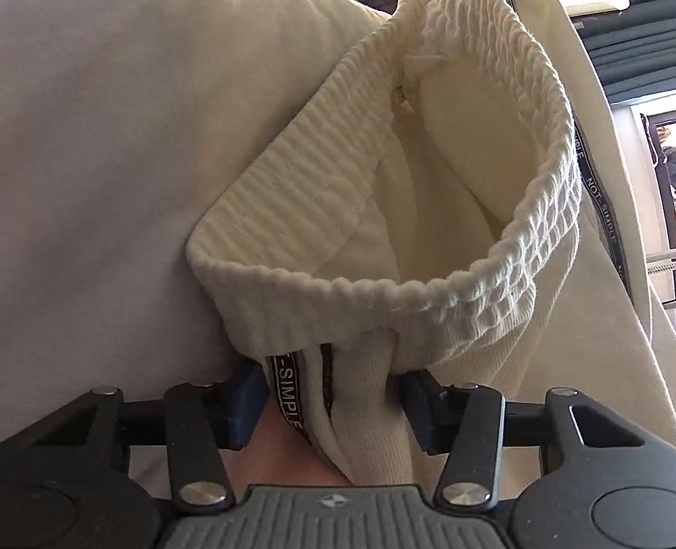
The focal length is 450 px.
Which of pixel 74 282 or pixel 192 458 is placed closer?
pixel 192 458

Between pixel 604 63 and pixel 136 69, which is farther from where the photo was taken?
pixel 604 63

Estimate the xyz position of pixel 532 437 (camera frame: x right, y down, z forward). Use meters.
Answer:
(0.044, 0.037, 0.090)

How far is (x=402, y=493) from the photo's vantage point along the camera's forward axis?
6.3cm

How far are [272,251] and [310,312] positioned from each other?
2.8cm

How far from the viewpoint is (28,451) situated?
6.1 cm

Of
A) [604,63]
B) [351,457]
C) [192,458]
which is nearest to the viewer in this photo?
[192,458]

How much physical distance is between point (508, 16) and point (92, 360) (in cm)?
17.3

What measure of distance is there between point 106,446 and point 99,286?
0.159 feet

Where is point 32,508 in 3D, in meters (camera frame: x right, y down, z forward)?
(-0.046, 0.036, 0.049)

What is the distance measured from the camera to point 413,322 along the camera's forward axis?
10.9 cm

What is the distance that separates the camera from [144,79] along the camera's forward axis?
4.39 inches

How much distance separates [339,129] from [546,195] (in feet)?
0.25

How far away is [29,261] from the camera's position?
0.09 meters

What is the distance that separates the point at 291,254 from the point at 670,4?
1.90m

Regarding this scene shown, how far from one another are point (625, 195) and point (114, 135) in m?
0.25

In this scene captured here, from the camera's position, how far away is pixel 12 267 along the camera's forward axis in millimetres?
85

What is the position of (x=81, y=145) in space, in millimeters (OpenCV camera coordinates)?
(-66, -33, 97)

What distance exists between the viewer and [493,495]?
0.06 metres

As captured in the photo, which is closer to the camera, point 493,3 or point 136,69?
point 136,69

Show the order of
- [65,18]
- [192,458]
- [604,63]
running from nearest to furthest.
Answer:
[192,458] < [65,18] < [604,63]

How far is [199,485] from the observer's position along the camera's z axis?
6.4cm

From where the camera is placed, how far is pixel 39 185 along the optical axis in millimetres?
89
